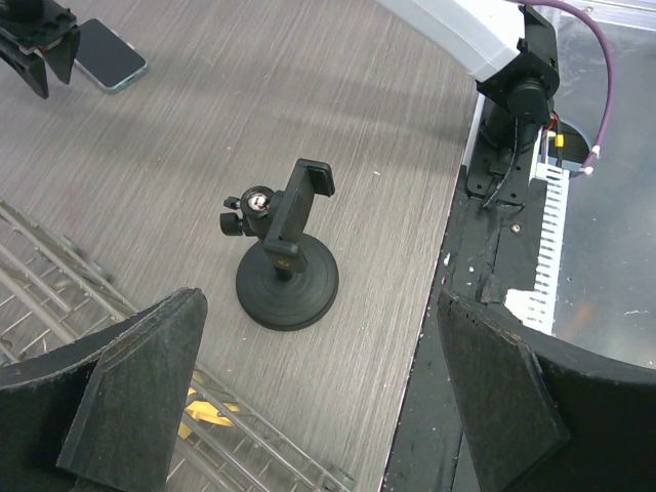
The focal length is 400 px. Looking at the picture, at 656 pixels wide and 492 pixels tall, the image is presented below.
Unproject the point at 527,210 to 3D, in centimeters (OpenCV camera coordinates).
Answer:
(23.3, -4.4, 47.0)

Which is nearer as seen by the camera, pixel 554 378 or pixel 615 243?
pixel 554 378

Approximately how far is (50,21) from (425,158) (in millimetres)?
471

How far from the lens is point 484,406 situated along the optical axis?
107mm

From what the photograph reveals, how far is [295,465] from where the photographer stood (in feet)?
1.22

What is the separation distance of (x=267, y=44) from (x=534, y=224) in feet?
1.48

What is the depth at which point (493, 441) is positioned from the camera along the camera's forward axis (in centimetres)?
10.2

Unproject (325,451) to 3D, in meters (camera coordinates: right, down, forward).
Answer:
(-0.003, 0.192, 0.378)

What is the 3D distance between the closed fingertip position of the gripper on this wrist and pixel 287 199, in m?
0.13

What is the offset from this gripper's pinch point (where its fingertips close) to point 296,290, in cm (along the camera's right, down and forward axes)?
(-3.0, 2.6, 27.3)

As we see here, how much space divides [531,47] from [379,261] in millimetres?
253

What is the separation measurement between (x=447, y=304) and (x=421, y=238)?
1.086 ft

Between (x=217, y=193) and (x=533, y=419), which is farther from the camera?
(x=217, y=193)

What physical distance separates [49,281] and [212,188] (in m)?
0.21

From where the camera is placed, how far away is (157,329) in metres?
0.11

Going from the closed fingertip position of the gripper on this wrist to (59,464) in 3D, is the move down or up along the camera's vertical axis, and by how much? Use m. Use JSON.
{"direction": "down", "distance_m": 0.019}

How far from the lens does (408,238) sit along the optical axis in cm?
46.3

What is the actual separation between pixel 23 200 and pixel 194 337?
0.50m

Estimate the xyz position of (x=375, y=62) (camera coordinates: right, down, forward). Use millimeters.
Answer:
(67, -268, 576)

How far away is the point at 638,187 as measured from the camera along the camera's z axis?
47.9 cm

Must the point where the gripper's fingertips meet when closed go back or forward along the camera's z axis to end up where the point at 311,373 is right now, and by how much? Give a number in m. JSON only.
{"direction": "forward", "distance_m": 0.257}

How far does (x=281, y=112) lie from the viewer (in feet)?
1.78

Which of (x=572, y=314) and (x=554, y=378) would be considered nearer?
(x=554, y=378)

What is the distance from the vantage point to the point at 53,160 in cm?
52.3

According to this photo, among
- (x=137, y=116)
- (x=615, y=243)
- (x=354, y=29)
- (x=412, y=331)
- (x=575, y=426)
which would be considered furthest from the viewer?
(x=354, y=29)

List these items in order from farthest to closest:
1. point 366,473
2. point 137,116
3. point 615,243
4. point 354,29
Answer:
1. point 354,29
2. point 137,116
3. point 615,243
4. point 366,473

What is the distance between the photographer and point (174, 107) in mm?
553
